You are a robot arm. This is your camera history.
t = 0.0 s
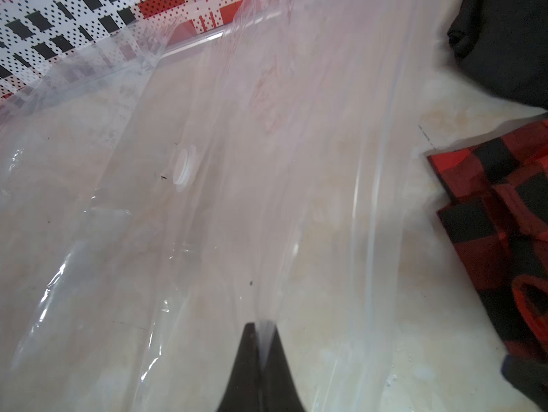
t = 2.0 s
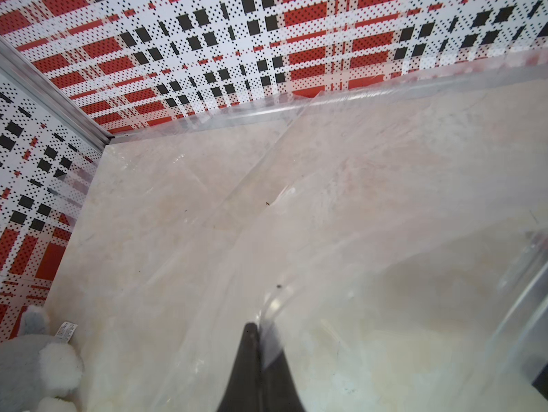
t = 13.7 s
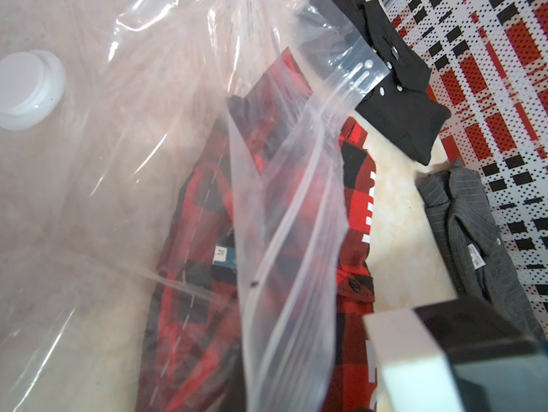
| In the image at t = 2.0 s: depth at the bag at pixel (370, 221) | 36 centimetres |
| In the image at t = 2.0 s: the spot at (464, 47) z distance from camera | 43 centimetres |
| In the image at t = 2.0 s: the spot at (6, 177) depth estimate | 38 centimetres |
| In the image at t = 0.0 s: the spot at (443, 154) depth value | 26 centimetres |
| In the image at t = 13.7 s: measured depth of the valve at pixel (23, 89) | 16 centimetres |
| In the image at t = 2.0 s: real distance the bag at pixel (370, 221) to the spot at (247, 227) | 19 centimetres |
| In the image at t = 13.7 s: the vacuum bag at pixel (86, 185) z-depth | 16 centimetres |
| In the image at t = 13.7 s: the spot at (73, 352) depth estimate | 14 centimetres |
